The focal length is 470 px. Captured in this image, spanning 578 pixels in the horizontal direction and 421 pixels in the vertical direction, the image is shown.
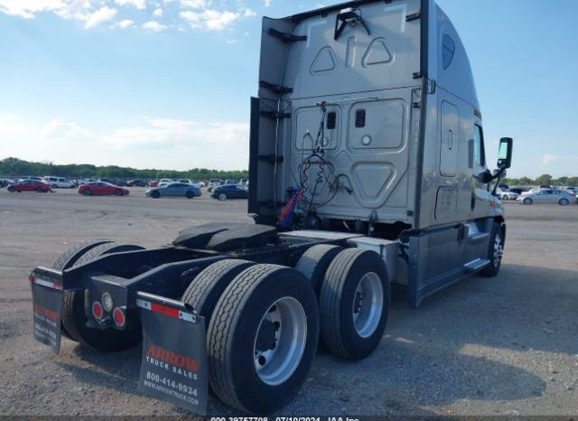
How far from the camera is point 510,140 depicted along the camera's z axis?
7766 millimetres

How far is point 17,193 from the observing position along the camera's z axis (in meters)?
45.3

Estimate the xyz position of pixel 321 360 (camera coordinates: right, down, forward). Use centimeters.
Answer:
(30, 138, 437)

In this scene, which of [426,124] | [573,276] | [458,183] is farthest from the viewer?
[573,276]

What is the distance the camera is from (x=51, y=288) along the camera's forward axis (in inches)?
145

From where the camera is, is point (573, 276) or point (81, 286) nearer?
point (81, 286)

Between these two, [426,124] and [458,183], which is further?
[458,183]

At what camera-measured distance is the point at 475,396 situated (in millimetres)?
3734

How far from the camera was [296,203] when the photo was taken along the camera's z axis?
21.8 ft

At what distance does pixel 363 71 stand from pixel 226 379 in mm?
4535

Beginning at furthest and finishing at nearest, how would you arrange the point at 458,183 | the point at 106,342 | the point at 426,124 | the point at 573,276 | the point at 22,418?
the point at 573,276 > the point at 458,183 > the point at 426,124 > the point at 106,342 > the point at 22,418

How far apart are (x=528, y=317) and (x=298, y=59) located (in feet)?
15.2

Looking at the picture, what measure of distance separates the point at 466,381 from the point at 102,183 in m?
46.7

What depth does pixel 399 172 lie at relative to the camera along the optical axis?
19.4ft

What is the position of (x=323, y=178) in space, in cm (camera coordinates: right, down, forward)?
(48, -44, 656)

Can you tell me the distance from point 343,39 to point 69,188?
66593 mm

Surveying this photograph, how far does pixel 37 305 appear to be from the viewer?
3.80m

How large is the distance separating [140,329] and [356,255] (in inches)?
82.7

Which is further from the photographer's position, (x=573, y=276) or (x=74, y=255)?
(x=573, y=276)

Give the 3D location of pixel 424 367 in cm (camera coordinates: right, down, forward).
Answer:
(122, 141, 428)

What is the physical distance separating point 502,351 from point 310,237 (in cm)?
231

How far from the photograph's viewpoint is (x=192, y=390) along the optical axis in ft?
9.41

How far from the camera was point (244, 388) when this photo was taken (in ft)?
9.91
